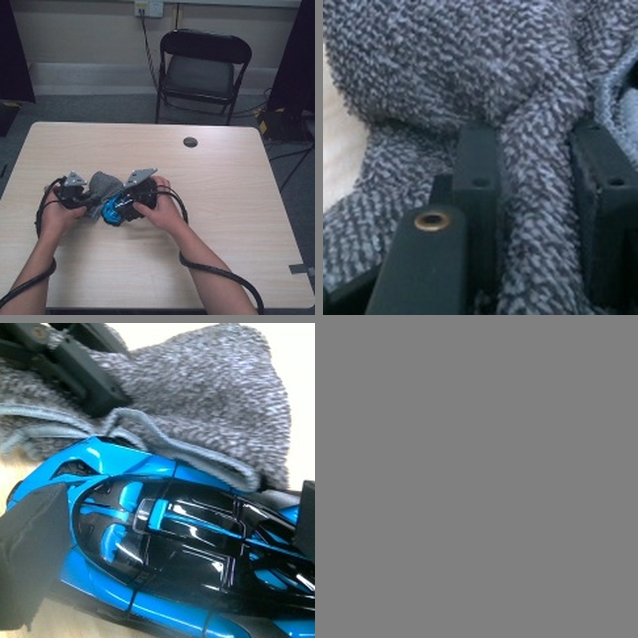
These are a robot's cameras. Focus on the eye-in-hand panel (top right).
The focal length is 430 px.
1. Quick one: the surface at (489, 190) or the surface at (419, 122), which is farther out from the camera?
surface at (419, 122)
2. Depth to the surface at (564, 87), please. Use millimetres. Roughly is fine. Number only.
87
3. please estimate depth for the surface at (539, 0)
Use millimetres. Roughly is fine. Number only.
87
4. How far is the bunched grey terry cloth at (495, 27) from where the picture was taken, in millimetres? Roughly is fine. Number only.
86
